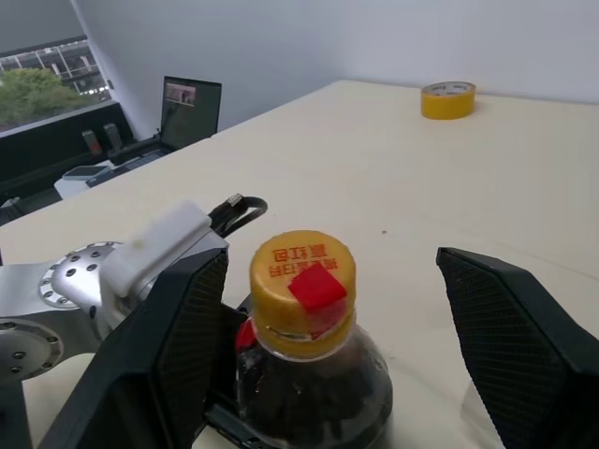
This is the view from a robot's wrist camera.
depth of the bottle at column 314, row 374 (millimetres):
110
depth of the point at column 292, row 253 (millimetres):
105
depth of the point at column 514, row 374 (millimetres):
69
